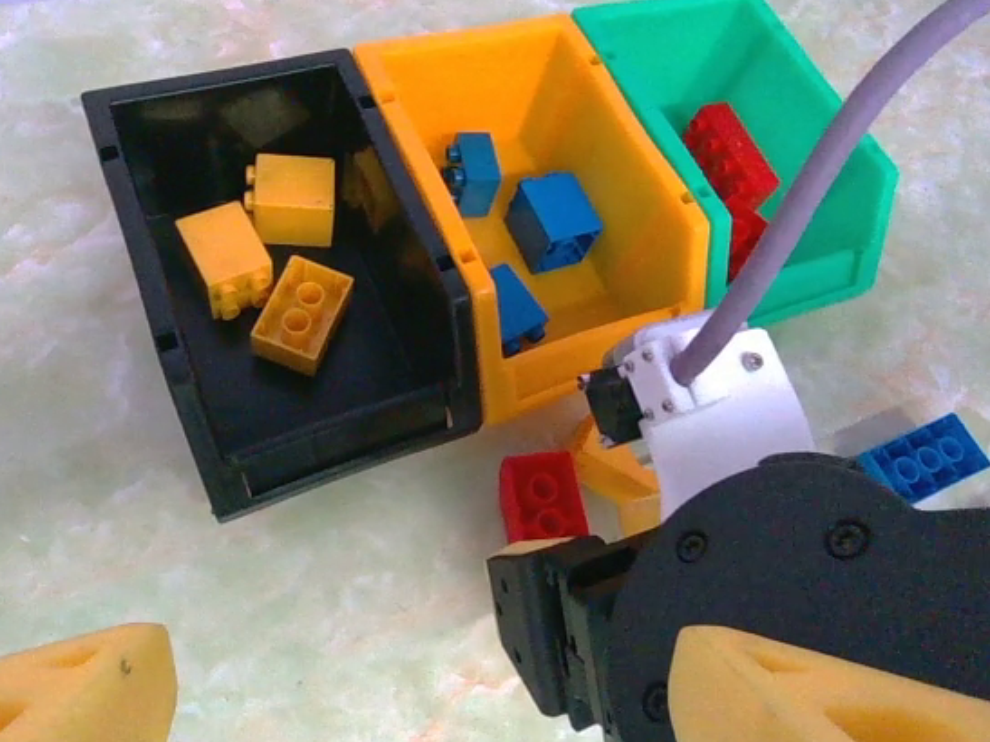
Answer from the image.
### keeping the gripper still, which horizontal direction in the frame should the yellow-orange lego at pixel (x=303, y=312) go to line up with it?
right

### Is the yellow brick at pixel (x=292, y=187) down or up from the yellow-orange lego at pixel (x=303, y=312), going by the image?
up

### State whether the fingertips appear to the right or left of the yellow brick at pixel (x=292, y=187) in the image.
right

